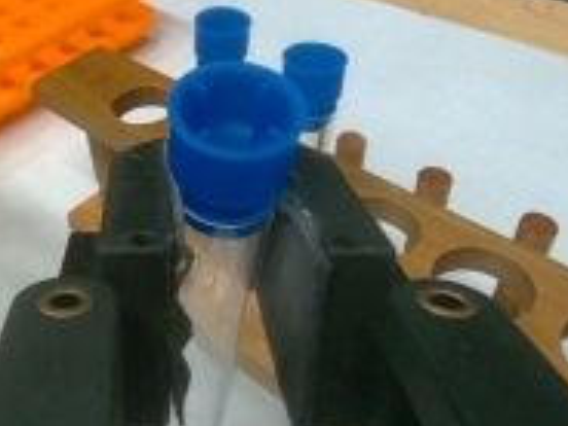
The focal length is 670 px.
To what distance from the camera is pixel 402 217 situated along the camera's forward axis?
0.192m

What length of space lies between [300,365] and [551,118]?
1.009 feet

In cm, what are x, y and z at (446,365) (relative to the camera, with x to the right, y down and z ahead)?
(1.4, 1.4, 6.6)

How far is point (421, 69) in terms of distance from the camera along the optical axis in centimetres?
38.9

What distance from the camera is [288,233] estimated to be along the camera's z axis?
0.279 ft

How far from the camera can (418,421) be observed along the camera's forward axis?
74mm

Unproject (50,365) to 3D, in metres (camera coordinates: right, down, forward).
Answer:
(-0.021, 0.014, 0.059)

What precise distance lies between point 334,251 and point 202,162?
0.017 meters

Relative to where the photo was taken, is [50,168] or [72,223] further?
[50,168]

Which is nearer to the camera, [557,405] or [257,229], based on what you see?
[557,405]

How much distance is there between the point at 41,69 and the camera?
36.3 cm

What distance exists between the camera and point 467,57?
1.307ft

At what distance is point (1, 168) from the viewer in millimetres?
329

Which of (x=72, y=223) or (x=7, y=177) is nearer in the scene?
(x=72, y=223)

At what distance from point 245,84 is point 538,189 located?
26.8 cm

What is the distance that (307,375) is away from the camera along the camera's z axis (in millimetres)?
84

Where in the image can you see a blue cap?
(236, 143)

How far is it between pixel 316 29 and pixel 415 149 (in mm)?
124
